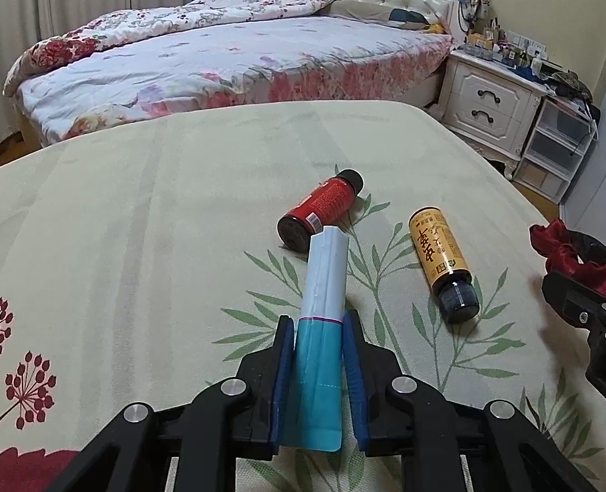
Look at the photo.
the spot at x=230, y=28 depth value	969 millimeters.
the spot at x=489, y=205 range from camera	226 millimeters.
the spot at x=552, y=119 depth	1152 millimeters.
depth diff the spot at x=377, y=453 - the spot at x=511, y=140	-1265 millimeters.
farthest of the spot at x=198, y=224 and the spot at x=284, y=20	The spot at x=284, y=20.
